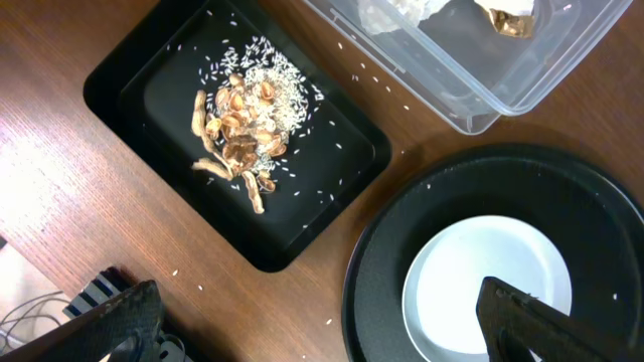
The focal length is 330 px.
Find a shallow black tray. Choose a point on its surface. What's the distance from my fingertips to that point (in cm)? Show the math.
Where the fingertips would meet: at (319, 297), depth ≈ 9.5 cm
Shallow black tray: at (144, 83), depth ≈ 35.5 cm
Ahead = object depth − fingertip depth = 35.5 − 9.5 = 26.0 cm
Right of the fingertips ≈ -19.5 cm
Down from the fingertips ≈ -14.1 cm
Total distance = √(ahead² + right² + down²) = √(26.0² + (-19.5)² + (-14.1)²) = 35.4 cm
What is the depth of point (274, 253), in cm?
36.8
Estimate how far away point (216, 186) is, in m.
0.363
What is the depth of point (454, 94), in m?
0.357
